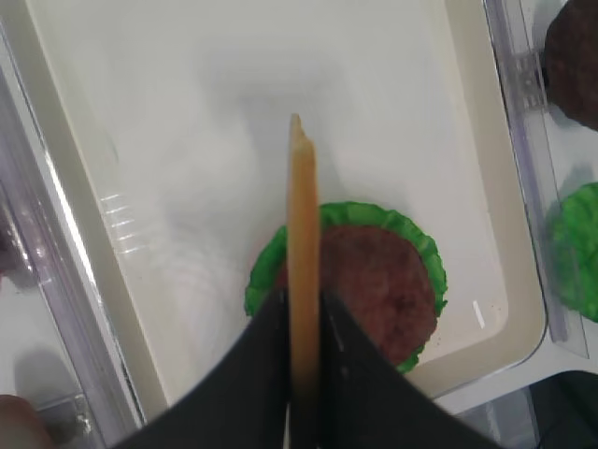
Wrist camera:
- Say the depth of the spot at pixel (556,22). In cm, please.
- I'd say 28.3 centimetres.
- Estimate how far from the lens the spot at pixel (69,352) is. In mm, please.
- Around 263 millimetres.
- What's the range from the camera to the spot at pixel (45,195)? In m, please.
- 0.250 metres from the camera.
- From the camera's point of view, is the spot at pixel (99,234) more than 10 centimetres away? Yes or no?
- yes
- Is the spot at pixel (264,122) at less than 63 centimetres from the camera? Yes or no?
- yes
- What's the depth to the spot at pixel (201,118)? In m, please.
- Maybe 0.263 metres.
